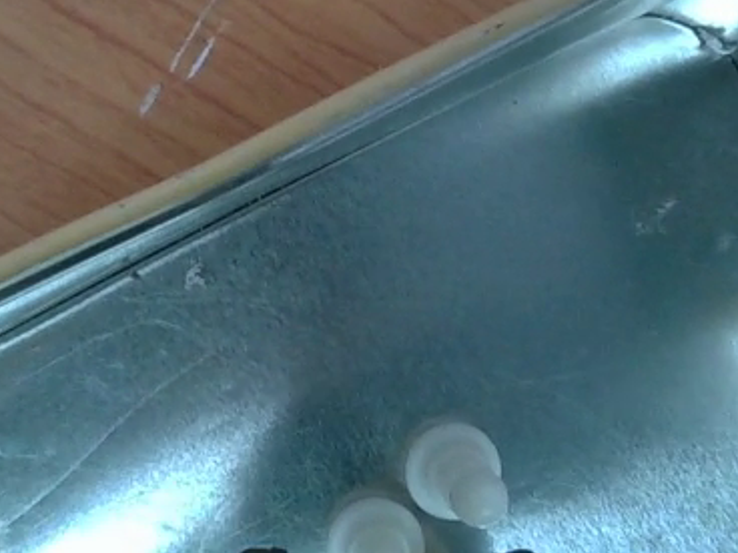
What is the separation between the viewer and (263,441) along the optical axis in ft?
0.421

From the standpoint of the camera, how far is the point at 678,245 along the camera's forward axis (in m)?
0.138

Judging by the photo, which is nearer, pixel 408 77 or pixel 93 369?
pixel 408 77

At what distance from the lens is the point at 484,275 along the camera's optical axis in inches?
5.26

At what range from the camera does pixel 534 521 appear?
134 mm

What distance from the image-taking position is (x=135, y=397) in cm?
12.6

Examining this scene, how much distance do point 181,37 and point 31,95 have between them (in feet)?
0.086

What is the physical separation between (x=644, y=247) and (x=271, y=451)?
0.073 meters

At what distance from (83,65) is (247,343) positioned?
5.3 cm

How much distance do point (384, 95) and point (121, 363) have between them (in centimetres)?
6.9

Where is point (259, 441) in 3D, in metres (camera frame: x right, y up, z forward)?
(-0.018, -0.027, 0.128)

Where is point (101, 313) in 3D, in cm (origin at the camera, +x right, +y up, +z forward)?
(-4.3, -0.6, 12.6)

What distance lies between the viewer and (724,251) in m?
0.139

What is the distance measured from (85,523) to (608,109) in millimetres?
112

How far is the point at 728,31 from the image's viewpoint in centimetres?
13.5

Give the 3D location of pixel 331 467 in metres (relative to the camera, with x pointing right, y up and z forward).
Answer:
(-0.006, -0.032, 0.130)

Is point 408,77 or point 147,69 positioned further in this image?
point 147,69

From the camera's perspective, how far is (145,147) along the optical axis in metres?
0.132

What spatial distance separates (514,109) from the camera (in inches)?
5.31
